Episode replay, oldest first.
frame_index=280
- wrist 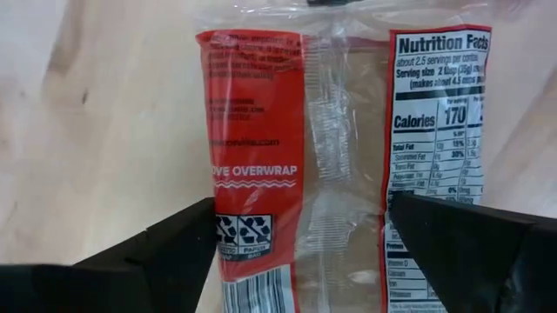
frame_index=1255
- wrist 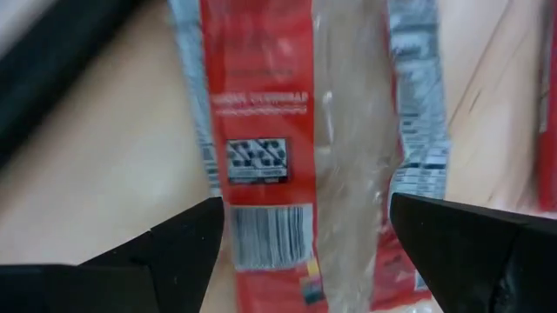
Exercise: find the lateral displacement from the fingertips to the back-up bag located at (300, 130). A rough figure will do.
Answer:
left 1 mm
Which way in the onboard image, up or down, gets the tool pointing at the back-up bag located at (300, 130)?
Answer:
up
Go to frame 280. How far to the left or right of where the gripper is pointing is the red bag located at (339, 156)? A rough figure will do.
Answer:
right 12 mm
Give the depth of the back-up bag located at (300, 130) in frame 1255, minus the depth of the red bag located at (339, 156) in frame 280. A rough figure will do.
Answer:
25 mm
